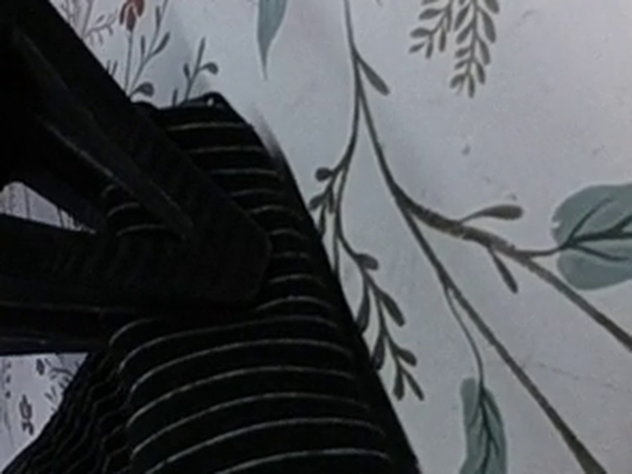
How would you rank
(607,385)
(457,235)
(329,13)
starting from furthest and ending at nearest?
(329,13) > (457,235) > (607,385)

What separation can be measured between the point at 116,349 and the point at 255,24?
0.273 ft

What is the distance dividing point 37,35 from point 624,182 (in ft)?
0.332

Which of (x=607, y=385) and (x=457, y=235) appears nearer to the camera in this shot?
(x=607, y=385)

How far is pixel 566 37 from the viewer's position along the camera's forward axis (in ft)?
0.341

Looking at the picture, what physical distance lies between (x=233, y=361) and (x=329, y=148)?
4.9 centimetres

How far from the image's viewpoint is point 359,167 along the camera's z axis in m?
0.137

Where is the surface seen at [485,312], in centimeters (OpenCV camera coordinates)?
(2.7, 1.2, 11.5)

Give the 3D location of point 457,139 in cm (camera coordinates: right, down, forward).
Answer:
(2.4, -1.6, 12.0)

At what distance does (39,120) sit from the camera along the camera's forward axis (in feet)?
0.439

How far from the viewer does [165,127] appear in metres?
0.151

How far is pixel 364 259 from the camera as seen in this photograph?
13.6 cm

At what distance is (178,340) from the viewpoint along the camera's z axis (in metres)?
0.118

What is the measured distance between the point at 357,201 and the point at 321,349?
30 millimetres

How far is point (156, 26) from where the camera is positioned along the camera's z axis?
0.653 feet

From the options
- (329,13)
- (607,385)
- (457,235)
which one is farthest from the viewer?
(329,13)

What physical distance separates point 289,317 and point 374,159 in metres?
0.033

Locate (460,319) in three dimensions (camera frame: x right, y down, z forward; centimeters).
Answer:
(2.4, 1.4, 11.9)

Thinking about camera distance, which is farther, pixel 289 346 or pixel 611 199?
pixel 289 346

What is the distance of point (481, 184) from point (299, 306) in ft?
0.126

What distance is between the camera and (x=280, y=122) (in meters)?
0.156

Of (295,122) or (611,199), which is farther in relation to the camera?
(295,122)

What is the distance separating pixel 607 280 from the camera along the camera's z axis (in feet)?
0.324
